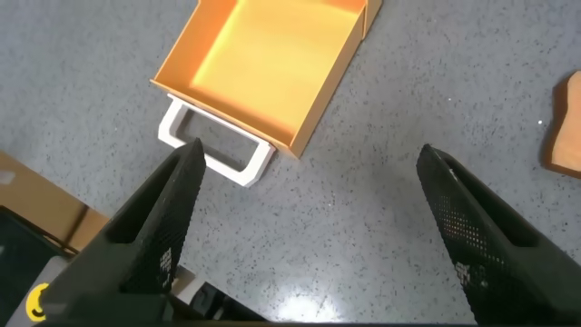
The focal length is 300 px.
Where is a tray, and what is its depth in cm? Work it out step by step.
Pixel: (263, 63)
Edge pixels: (186, 24), (328, 102)
Apparent size = √((328 − 186)² + (102 − 24)²) = 162 px
True size ≈ 20.0 cm
Distance = focal length × true size ÷ apparent size = 300 × 20.0 ÷ 162 = 37.0 cm
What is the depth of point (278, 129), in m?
0.373
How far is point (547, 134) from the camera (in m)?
0.313
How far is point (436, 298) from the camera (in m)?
0.300
